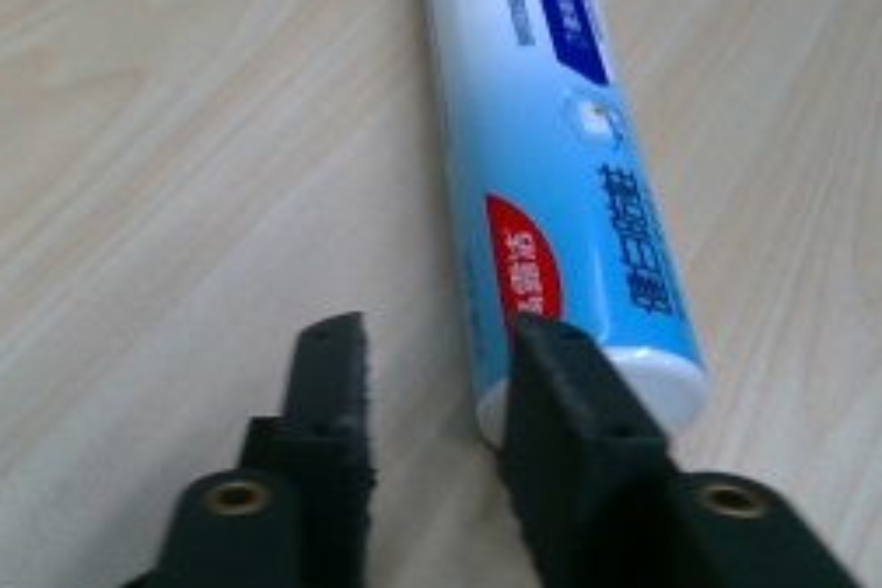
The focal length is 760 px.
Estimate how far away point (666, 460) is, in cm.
7.5
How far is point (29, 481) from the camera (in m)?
0.131
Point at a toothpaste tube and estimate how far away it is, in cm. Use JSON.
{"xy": [558, 183], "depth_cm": 13.4}
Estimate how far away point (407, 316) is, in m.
0.156
